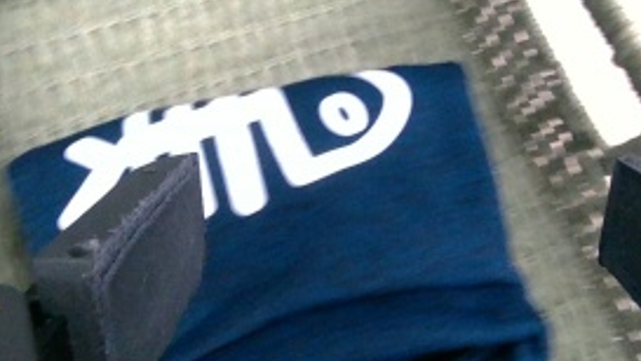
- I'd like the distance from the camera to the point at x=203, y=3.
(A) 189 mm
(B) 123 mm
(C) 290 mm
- (C)
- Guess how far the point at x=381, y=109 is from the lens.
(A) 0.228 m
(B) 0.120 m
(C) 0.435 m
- (A)
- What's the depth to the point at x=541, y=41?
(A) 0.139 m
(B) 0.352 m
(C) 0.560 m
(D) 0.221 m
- (D)
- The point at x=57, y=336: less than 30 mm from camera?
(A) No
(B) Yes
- (A)
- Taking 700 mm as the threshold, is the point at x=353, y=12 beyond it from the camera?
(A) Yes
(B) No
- (B)
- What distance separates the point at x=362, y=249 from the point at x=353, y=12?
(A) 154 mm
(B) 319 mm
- (A)
